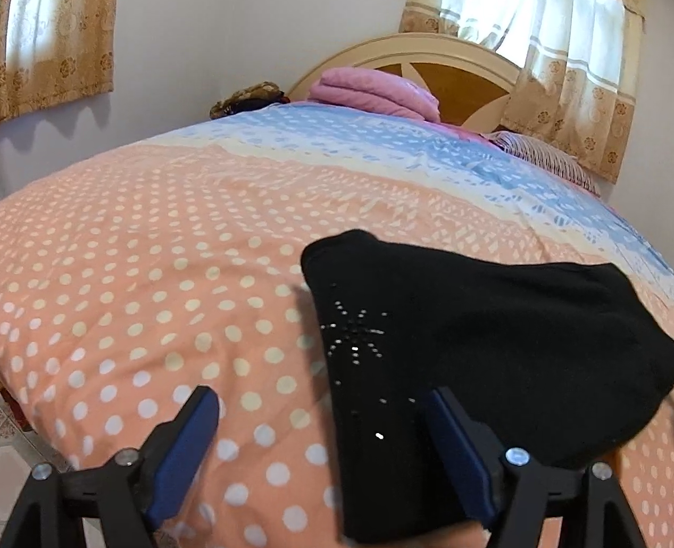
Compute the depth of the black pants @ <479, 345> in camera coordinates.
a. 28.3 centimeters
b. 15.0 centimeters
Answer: b
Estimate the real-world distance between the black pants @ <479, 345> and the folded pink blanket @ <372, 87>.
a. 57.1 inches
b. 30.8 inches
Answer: a
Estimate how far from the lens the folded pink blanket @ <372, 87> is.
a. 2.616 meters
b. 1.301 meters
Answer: b
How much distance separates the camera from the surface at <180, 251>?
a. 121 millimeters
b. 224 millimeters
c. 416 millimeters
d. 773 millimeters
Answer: b
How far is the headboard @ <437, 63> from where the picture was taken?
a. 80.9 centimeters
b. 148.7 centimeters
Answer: b
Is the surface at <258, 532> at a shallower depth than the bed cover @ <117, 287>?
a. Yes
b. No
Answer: a
